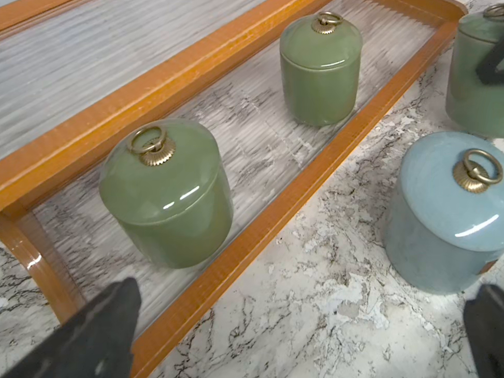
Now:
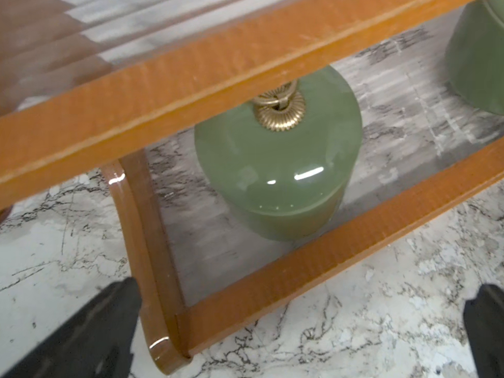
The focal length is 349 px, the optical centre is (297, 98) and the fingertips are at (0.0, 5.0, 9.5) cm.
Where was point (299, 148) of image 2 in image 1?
[178, 177]
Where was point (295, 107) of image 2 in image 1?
[167, 147]
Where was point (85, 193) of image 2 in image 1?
[6, 314]
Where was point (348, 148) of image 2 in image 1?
[216, 170]
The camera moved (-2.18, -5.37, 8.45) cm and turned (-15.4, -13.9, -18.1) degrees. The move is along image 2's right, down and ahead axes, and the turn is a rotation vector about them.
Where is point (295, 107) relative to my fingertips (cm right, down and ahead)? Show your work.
In image 1: (167, 147)
Lens distortion: small
Corrected for the turn = (167, 147) rotated by (15.4, 13.9, 18.1) degrees = (262, 26)
Disparity in y = 26 - 107 = -81 px
Pixels from centre = 26 - 98 = -72 px
Depth = (focal length * move down - pixels from centre * move ahead) / disparity = (349 * (-5.37) - (-72) * 8.45) / (-81) = (-1874.13 - (-608.4)) / (-81) = -1265.73 / (-81) = 15.6 cm
Right of the camera = (x - centre x) * depth / focal length = (295 - 297) * 15.6 / 349 = -0.1 cm
Down from the camera = (y - centre y) * depth / focal length = (107 - 98) * 15.6 / 349 = 0.4 cm
Offset = (right, down, depth) - fingertips = (-0.1, 0.4, 15.6) - (0.0, 5.0, 9.5) = (-0.1, -4.6, 6.1) cm
Between the fingers? no
